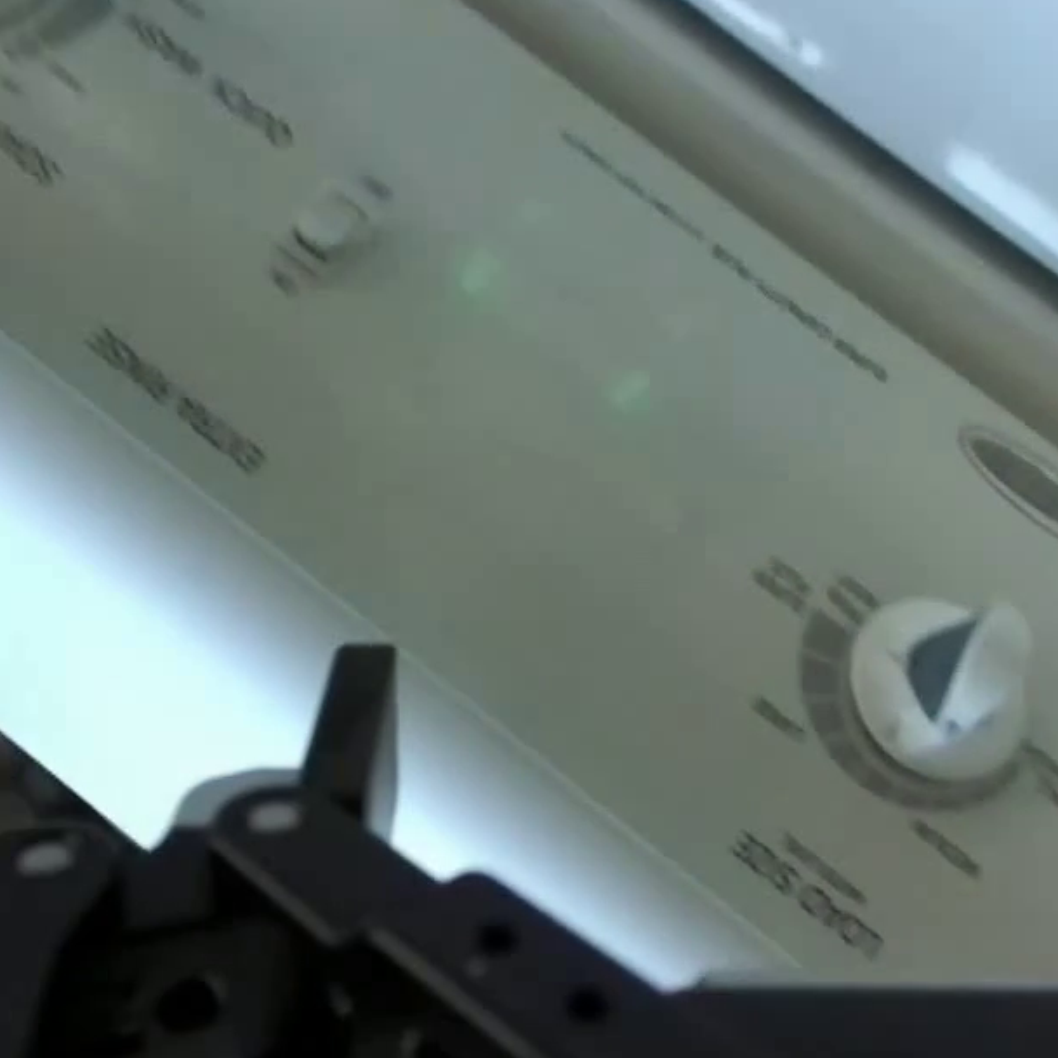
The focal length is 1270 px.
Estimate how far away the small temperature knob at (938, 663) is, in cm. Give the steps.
Actual size ≈ 3.9 cm
Edge pixels: (931, 778), (943, 601)
Apparent size = √((943 − 931)² + (778 − 601)²) = 177 px
Depth = focal length × actual size / apparent size = 1270 × 3.9 / 177 = 28.0 cm
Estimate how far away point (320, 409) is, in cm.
28.1
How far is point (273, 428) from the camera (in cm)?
27.8
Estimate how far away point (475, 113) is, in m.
0.317
